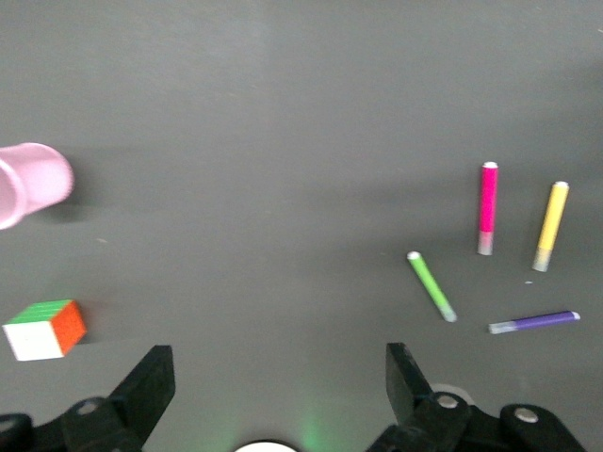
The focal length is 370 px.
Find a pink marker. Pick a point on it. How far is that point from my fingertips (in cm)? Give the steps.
Where the fingertips would meet: pixel (281, 368), depth ≈ 16.4 cm
Pink marker: pixel (488, 169), depth ≈ 48.5 cm
Ahead = object depth − fingertip depth = 48.5 − 16.4 = 32.1 cm
Right of the fingertips ≈ 25.6 cm
Down from the fingertips ≈ -14.4 cm
Straight-line distance = √(ahead² + right² + down²) = √(32.1² + 25.6² + (-14.4)²) = 43.5 cm
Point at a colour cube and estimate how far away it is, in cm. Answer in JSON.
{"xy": [47, 329], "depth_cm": 49.8}
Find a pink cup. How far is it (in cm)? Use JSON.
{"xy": [36, 174], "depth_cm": 42.2}
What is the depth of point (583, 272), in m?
0.547
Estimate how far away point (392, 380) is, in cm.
14.2
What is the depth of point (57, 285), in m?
0.540
